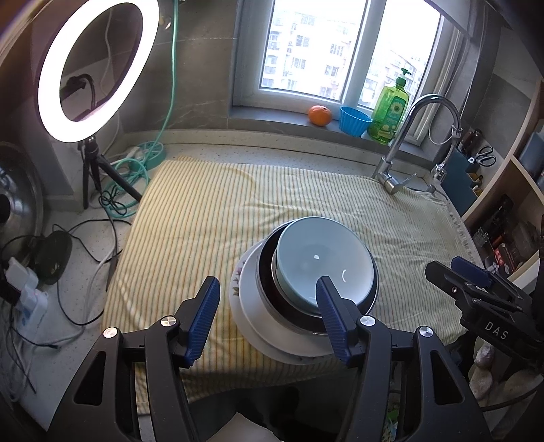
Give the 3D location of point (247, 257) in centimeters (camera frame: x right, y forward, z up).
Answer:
(-3.1, 30.2, -4.6)

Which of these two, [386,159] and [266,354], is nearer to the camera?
[266,354]

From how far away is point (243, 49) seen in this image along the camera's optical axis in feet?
1.495

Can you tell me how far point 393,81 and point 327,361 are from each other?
0.873m

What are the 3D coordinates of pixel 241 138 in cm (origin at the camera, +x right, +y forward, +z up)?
(-8.1, 58.1, 26.1)

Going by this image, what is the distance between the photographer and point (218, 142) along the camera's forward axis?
585mm

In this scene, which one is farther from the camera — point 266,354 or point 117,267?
point 117,267

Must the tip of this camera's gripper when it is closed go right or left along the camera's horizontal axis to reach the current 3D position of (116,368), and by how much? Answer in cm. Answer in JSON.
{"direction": "left", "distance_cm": 5.1}

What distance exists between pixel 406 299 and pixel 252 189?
1.255ft

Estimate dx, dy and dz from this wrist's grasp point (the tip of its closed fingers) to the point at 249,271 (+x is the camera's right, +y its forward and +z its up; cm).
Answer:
(-2.4, 13.4, -2.3)

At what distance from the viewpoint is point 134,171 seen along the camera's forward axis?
46.1 cm

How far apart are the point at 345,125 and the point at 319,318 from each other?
1.955 feet

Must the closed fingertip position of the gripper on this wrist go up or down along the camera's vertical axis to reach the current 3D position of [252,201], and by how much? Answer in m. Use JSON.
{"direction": "up", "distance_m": 0.084}

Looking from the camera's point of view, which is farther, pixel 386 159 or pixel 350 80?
pixel 350 80

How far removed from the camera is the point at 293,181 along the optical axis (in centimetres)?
47.1

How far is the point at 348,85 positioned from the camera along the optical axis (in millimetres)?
555

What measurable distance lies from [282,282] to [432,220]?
55.1 cm

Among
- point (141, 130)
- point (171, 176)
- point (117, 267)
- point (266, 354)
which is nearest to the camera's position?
point (266, 354)

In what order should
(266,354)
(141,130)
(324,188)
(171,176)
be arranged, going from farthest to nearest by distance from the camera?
(141,130), (324,188), (171,176), (266,354)

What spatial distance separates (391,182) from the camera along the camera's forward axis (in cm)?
48.2

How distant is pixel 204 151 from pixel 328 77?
48.5cm

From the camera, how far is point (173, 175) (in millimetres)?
429

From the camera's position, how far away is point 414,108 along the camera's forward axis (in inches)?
13.80

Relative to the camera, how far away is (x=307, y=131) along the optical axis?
580 mm

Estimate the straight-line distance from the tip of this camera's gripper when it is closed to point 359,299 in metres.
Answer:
0.110

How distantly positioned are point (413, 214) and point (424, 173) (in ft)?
1.208

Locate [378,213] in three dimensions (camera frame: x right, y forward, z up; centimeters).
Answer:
(26.2, 44.7, 3.0)
